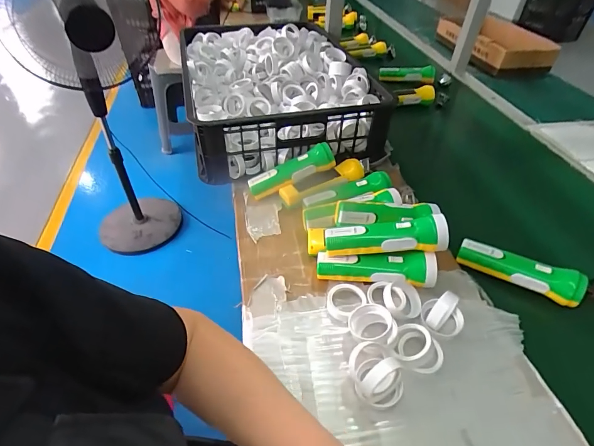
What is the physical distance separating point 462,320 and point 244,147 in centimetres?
45.9

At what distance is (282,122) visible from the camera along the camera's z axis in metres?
0.613

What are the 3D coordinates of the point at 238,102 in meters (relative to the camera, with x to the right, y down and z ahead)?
(-0.126, -0.262, 0.760)

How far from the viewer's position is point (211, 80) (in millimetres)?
782

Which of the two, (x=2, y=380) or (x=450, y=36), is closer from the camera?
(x=2, y=380)

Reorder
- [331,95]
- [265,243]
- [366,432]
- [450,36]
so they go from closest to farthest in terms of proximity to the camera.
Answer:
[366,432], [265,243], [331,95], [450,36]

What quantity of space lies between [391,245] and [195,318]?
0.275m

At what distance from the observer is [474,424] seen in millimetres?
383

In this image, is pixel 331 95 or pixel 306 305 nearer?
pixel 306 305

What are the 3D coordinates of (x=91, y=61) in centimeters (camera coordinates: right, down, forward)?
(-65.8, -51.9, 112.6)

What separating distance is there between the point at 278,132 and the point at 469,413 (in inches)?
20.44

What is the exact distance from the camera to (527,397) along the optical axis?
403 millimetres

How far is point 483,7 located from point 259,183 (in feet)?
3.117

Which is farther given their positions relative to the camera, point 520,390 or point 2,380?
point 520,390

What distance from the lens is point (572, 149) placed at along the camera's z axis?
80.9 cm

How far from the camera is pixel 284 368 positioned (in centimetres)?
41.8

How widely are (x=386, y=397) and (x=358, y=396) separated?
0.100ft

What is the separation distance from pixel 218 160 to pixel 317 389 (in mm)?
420

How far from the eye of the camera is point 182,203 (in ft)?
5.195

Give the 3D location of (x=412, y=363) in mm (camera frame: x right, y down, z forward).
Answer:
(134, 162, 405)

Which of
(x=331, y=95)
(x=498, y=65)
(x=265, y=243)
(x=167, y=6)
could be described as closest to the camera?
(x=265, y=243)

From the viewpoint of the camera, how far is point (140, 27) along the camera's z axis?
2075 millimetres

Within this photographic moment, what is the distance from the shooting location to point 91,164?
239.6 cm
